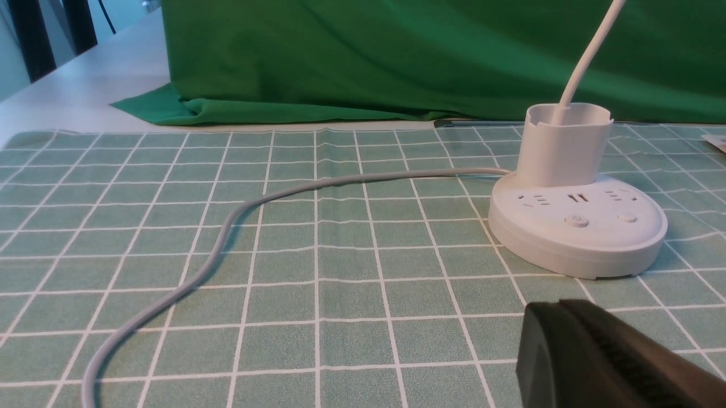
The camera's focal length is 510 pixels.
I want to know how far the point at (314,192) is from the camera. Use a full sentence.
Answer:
The distance from the camera to the point at (314,192) is 18.8 in.
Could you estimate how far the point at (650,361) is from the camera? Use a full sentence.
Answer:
Seen from the camera, the point at (650,361) lies at a depth of 3.5 in.
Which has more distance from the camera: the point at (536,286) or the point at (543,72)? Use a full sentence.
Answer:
Between the point at (543,72) and the point at (536,286), the greater distance from the camera belongs to the point at (543,72).
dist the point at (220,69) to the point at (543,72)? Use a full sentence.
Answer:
The Euclidean distance from the point at (220,69) to the point at (543,72) measures 15.2 in.
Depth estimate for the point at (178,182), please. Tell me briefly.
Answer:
The point at (178,182) sits 19.4 in from the camera.
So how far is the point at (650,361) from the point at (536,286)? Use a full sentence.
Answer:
A straight line from the point at (650,361) to the point at (536,286) would be 11.4 in long.
